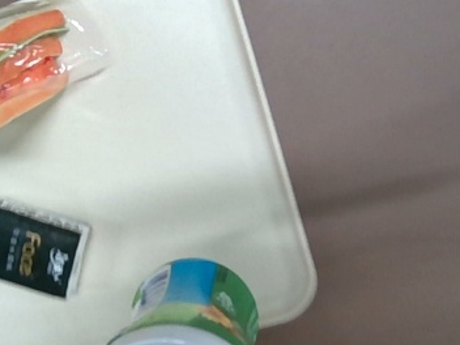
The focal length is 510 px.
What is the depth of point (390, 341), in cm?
38.2
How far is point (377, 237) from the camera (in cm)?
36.2
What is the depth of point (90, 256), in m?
0.379
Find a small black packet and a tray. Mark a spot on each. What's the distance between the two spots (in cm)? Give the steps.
Small black packet: pixel (28, 246), depth: about 35.1 cm
Tray: pixel (158, 153), depth: about 35.6 cm
Difference across the image: about 11.2 cm
Depth difference = 35.6 - 35.1 = 0.5 cm
Total distance = sqrt(difference across the image^2 + depth difference^2) = sqrt(11.2^2 + 0.5^2) = 11.2 cm
